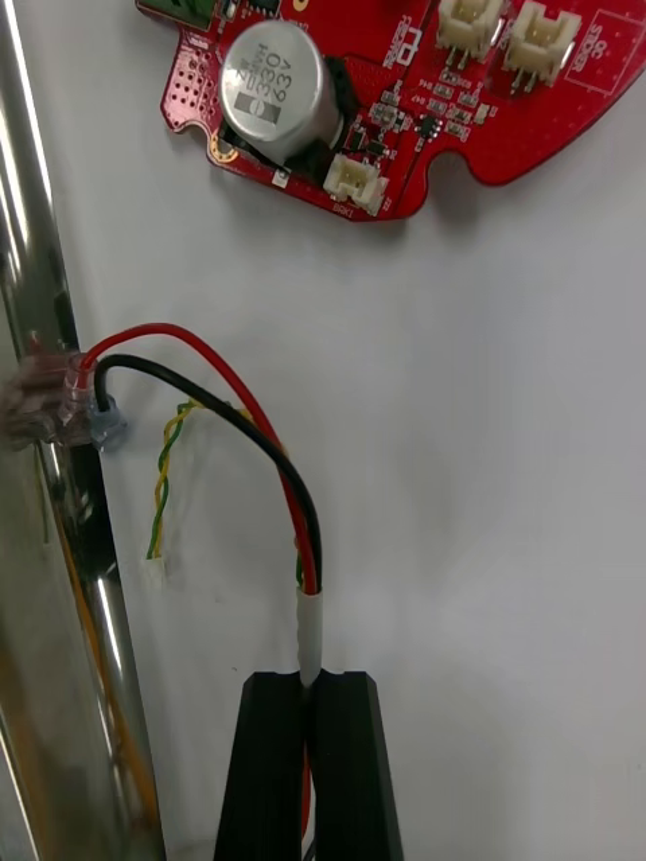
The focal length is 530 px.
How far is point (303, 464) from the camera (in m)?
0.11
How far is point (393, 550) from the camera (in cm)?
11.7
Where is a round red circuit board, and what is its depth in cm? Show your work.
Pixel: (404, 94)
Opposite edges: (162, 110), (606, 110)
Apparent size = 606 - 162 = 444 px
Actual size ≈ 7.3 cm
Distance = focal length * actual size / apparent size = 530 * 7.3 / 444 = 8.7 cm
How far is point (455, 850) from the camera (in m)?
0.14
